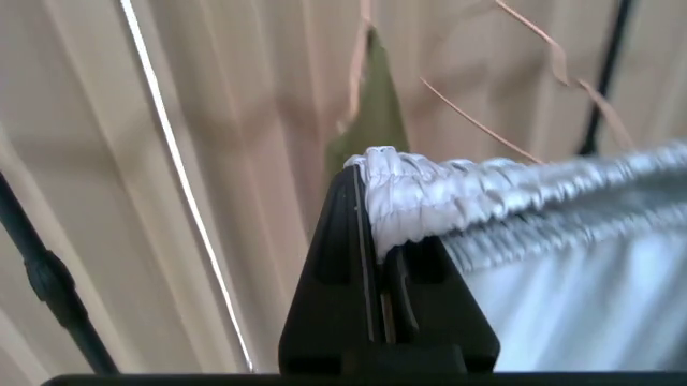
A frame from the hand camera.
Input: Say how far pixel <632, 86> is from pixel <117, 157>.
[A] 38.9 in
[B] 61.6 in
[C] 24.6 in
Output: [A]
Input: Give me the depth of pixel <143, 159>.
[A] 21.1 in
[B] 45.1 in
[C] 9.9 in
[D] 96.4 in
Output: [A]
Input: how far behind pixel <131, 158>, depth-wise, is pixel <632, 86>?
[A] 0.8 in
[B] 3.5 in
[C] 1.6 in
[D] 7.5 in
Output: [D]
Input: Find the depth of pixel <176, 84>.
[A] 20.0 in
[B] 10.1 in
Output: [A]
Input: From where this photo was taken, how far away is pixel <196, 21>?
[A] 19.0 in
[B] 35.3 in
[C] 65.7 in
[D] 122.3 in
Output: [A]
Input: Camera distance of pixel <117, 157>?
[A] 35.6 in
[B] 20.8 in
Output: [B]
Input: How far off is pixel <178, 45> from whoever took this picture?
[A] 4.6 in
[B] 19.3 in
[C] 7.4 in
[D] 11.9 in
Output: [B]
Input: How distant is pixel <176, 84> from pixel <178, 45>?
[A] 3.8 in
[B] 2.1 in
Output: [B]
